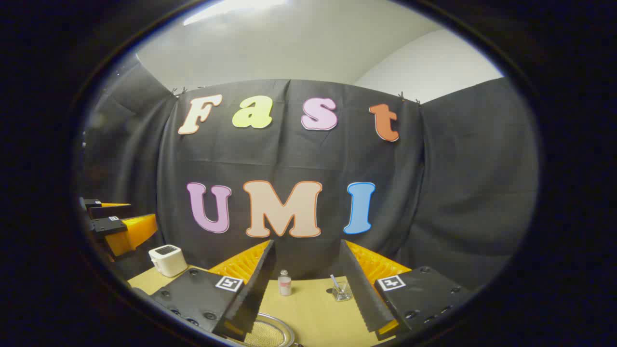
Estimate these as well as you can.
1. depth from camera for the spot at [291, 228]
Around 73.3 cm.
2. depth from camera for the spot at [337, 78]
Around 211.5 cm.
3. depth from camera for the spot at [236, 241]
Around 69.0 cm.
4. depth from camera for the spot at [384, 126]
Around 84.0 cm.
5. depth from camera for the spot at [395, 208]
Around 78.5 cm.
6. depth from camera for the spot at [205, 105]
Around 68.6 cm.
